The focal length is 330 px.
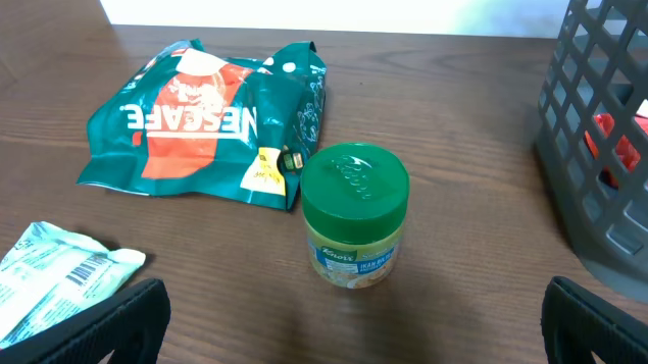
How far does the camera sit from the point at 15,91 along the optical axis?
46.2 centimetres

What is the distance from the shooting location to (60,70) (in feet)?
1.653

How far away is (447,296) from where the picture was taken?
23.0cm

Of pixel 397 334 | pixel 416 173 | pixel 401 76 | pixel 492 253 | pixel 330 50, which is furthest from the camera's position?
pixel 330 50

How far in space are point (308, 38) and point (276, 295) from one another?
0.452m

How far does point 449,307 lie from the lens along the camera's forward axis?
225mm

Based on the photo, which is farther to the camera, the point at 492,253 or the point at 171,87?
the point at 171,87

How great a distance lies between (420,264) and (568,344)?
17.0 centimetres

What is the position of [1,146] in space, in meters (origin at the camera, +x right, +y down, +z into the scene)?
(-0.364, -0.040, 0.374)

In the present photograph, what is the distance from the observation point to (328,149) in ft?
0.710

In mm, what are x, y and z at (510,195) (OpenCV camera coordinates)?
(167, 12, 293)

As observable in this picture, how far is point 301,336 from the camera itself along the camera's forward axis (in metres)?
0.215

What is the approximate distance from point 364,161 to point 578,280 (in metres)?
0.180

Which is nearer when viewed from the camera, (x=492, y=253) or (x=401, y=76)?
(x=492, y=253)

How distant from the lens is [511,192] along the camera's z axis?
0.971 ft

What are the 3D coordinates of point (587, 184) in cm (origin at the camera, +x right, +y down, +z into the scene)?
(18.1, 0.1, 22.4)

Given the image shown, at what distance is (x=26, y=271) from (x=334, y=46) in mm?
466

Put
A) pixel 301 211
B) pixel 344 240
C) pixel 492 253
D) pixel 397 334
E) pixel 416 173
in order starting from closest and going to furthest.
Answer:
pixel 344 240
pixel 397 334
pixel 492 253
pixel 301 211
pixel 416 173

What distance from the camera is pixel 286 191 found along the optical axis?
0.276 m

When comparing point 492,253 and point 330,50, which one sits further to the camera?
point 330,50

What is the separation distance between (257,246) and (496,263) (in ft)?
0.604

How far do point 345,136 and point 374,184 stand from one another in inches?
6.90

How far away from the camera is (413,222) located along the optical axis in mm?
277
